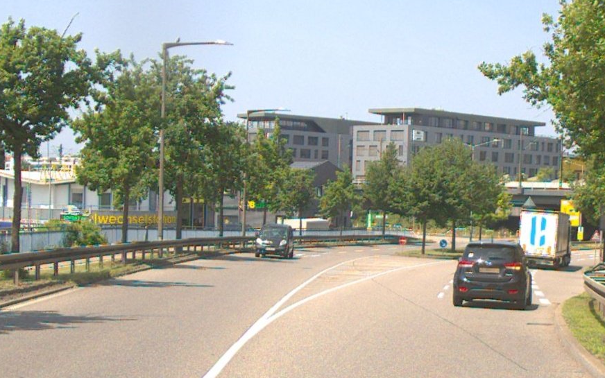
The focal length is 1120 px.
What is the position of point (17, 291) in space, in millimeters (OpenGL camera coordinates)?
(-5649, -1954, -22446)

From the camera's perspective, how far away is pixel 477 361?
14270mm

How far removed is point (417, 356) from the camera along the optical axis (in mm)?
14729

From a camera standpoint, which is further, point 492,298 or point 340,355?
point 492,298

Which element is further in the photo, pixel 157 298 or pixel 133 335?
pixel 157 298

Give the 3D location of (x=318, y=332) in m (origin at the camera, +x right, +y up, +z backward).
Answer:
(0.25, -2.17, -17.67)

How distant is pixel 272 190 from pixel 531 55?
50.5m

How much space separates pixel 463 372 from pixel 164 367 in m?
3.43

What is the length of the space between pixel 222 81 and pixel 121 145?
13.1 meters

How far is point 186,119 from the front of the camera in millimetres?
52758

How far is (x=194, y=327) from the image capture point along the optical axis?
58.2 ft

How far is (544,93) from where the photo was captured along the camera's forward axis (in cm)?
2835

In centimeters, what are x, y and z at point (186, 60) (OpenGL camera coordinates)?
(-552, 584, -5423)

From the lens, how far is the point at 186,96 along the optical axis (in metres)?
52.5

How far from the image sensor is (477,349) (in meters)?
15.7

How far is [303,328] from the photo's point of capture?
18.3 m

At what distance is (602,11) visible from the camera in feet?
52.5

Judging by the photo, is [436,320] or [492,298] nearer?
[436,320]

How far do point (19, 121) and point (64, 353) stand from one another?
600 inches

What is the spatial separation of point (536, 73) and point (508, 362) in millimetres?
15033

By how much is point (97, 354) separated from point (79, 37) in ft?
53.5

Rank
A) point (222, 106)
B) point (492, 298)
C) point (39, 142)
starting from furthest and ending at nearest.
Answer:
point (222, 106), point (39, 142), point (492, 298)

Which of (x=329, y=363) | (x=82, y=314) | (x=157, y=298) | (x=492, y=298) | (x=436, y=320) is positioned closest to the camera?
(x=329, y=363)
